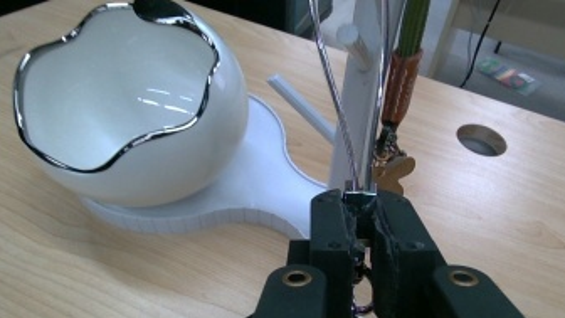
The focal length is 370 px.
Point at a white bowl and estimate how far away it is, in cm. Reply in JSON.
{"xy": [130, 100], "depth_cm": 26.4}
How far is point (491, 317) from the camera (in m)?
0.06
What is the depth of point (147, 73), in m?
0.26
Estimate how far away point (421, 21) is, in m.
0.15
